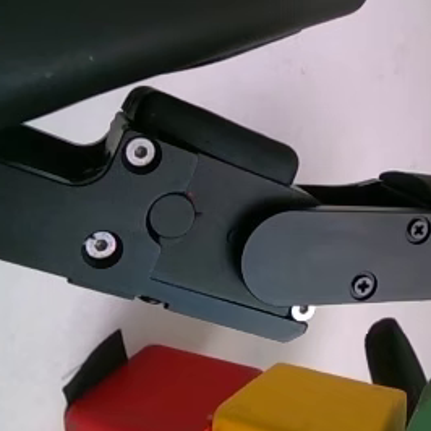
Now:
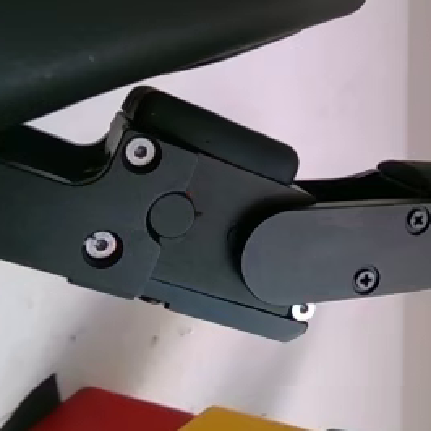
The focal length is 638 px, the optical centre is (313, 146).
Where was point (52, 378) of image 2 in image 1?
[118, 334]
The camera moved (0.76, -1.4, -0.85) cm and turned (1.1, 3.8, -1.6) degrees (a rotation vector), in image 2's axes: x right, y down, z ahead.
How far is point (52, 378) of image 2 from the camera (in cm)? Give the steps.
In image 1: (118, 334)
Lens distortion: small
With the camera's turn undone = (118, 334) rotated by (-1.1, -3.8, 1.6) degrees = (64, 346)
Disparity in y = 346 - 378 = -32 px
Pixels from centre = 346 - 146 = 200 px
Depth = (focal length * move down - pixels from centre * move ahead) / disparity = (638 * (-1.4) - 200 * (-0.85)) / (-32) = (-893.2 - (-170)) / (-32) = -723.2 / (-32) = 22.6 cm
